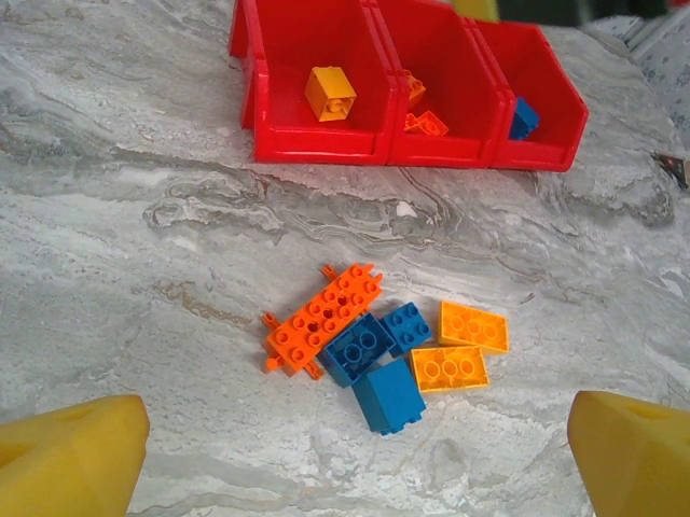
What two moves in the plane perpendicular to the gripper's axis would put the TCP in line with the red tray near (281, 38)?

7.6 centimeters to the left; 9.1 centimeters up

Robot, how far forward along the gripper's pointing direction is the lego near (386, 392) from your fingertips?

About 15.0 centimeters

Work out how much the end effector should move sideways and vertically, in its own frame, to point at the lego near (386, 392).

2.2 centimeters to the right; 13.3 centimeters down

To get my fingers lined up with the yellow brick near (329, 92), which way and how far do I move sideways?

2.4 centimeters to the left

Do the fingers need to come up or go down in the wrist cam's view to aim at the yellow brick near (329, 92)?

Up

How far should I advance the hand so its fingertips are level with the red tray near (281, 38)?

About 41.5 centimeters

